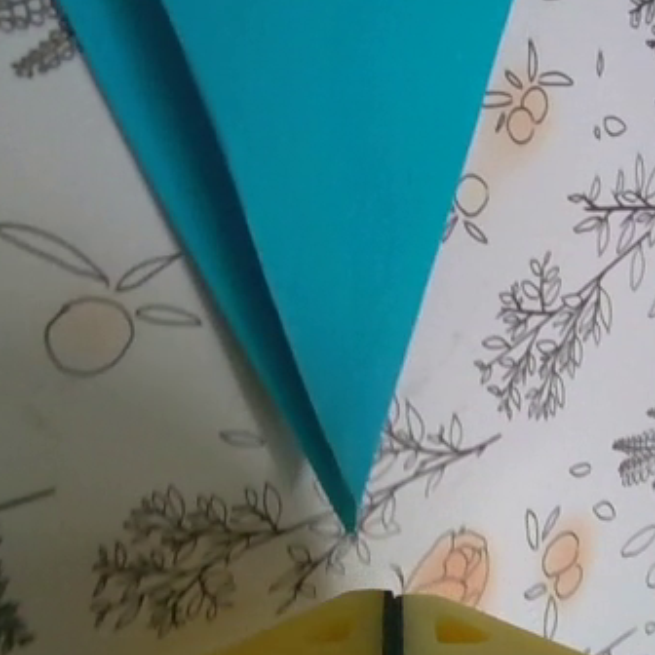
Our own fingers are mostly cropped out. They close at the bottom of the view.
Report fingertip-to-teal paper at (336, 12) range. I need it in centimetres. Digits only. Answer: 7.2
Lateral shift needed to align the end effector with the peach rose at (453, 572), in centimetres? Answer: right 0.9
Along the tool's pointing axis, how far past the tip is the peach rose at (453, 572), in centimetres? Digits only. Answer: 1.8
